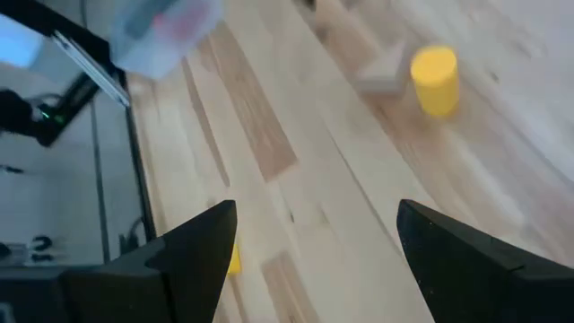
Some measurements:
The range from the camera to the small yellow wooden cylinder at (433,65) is 20.1 centimeters.
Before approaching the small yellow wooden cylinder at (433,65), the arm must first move 8.9 centimeters to the right and 4.8 centimeters up.
